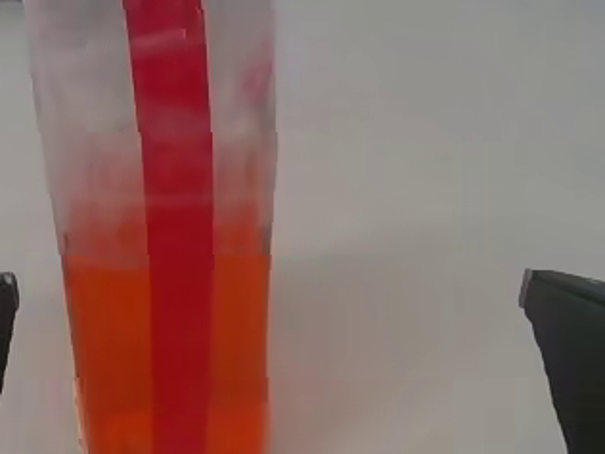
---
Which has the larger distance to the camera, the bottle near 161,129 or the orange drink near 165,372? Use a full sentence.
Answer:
Between the bottle near 161,129 and the orange drink near 165,372, the one lying at greater depth is the orange drink.
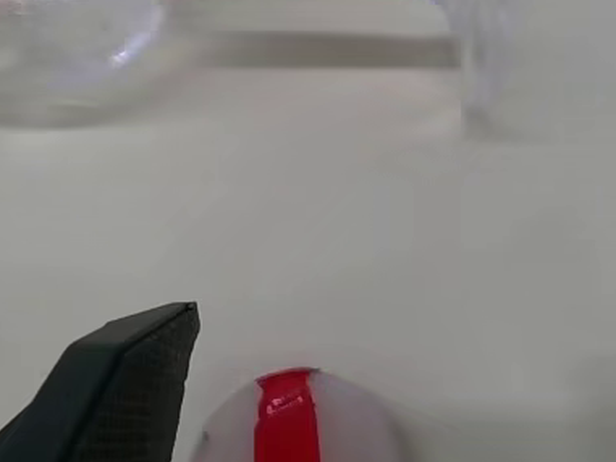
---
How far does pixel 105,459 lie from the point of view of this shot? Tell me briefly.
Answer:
Pixel 105,459 appears at a camera distance of 6.7 centimetres.
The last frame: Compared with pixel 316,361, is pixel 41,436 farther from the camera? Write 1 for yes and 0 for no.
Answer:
0
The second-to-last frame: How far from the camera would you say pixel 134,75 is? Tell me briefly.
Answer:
The depth of pixel 134,75 is 13.0 centimetres.
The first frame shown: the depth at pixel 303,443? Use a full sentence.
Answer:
As far as I can tell, pixel 303,443 is 19.0 centimetres from the camera.
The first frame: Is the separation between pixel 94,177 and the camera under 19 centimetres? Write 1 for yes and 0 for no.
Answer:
1
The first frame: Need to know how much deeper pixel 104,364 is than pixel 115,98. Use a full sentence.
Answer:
Seen from the camera, pixel 104,364 lies further off than pixel 115,98 by about 2.5 centimetres.
